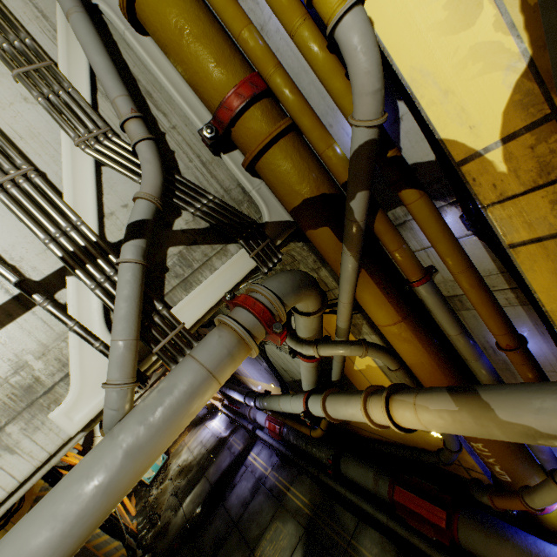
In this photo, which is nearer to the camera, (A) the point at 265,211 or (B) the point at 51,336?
(B) the point at 51,336

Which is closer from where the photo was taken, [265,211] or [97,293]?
[97,293]

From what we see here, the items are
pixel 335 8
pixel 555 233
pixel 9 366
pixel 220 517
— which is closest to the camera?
pixel 335 8

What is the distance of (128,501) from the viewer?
15328 mm

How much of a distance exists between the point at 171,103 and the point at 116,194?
1568 mm

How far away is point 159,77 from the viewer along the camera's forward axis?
146 inches

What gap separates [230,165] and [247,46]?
53.6 inches

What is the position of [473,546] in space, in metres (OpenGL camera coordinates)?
(3.63, -5.00, -5.19)

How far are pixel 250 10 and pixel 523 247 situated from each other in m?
3.82

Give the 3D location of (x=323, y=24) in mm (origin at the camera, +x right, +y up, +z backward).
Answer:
(452, 2558, -2809)

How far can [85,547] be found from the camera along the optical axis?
9.75m

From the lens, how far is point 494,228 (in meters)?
2.61

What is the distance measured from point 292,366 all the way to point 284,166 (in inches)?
270

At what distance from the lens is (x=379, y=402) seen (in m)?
4.04

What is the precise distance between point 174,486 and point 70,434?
1605cm

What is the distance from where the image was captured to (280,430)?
37.7ft

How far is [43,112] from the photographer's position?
9.98ft

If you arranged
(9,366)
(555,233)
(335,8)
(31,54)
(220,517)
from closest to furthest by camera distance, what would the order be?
(335,8) < (555,233) < (9,366) < (31,54) < (220,517)

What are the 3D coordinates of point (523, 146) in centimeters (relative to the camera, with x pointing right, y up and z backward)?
(186, 100, -212)

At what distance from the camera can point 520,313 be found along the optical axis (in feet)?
11.4

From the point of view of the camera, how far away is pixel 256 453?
41.0ft

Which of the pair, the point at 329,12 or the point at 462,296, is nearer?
the point at 329,12

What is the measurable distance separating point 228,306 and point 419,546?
697 centimetres
